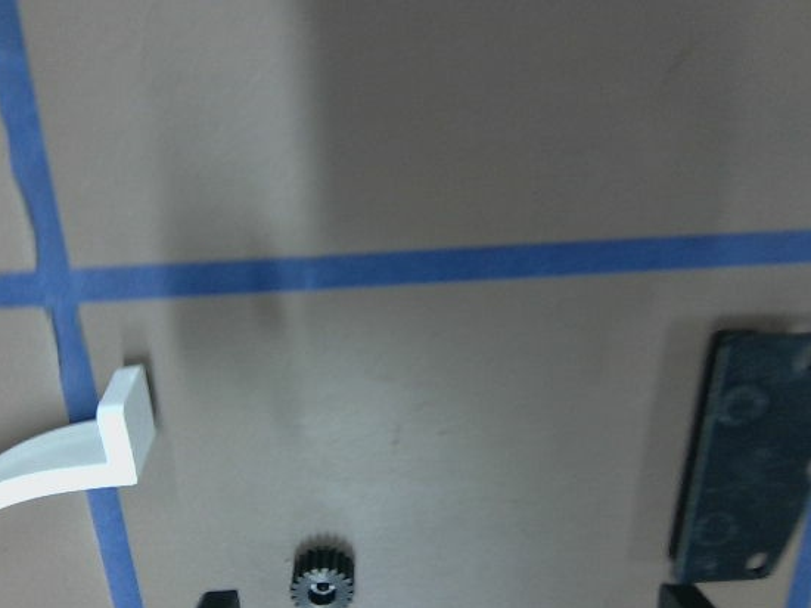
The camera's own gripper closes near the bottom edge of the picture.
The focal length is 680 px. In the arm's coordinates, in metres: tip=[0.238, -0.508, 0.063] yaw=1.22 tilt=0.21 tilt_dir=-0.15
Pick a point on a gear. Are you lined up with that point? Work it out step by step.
Gear: pixel (323, 571)
Spot straight below the gripper: (421, 469)
Error right in the image ≈ -0.033 m
Error up in the image ≈ -0.031 m
Image right, in the arm's axes = (cos(yaw), sin(yaw)) = (cos(1.22), sin(1.22)) = (0.344, 0.939)
Image up, in the arm's axes = (-sin(yaw), cos(yaw)) = (-0.939, 0.344)
Move = error right * image right + error up * image up = -0.033 * (0.344, 0.939) + (-0.031) * (-0.939, 0.344) = (0.018, -0.042) m
Goal = tip + move = (0.238, -0.508) + (0.018, -0.042) = (0.256, -0.550) m
Distance to move = sqrt(0.018^2 + (-0.042)^2) = 0.046 m
Lined up (within 0.02 m)? 0.046 >= 0.02, so no
